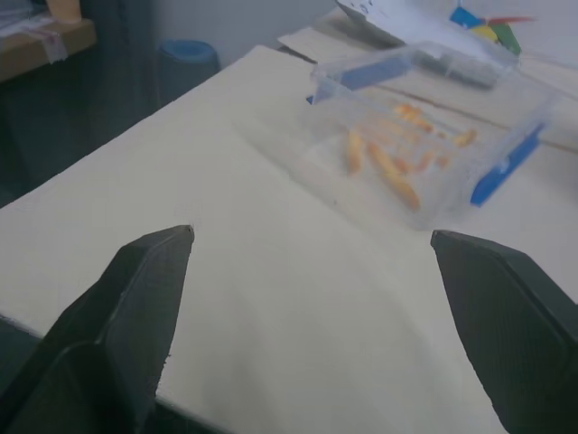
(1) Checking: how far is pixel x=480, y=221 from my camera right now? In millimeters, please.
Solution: 231 millimeters.
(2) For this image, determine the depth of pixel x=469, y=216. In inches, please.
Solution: 9.1 inches.
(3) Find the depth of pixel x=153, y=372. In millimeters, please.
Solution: 71 millimeters.
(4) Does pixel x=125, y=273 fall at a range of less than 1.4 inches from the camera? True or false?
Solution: False.
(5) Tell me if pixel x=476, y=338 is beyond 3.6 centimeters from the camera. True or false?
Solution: True.
